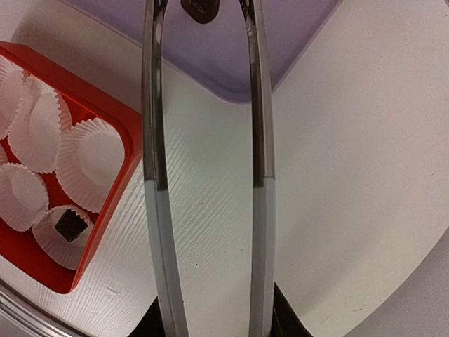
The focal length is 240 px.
### With respect to the gripper's fingertips, which is closer: the orange plastic box near column 88, row 102 or the lilac rectangular plastic tray near column 209, row 52?
orange plastic box

### Relative to the lilac rectangular plastic tray near column 209, row 52, is the round white frilly paper cup near column 66, row 253 up or down in the image?
down

### If I nudge the gripper to the left, will it move away from the round white frilly paper cup near column 66, row 253?
nope

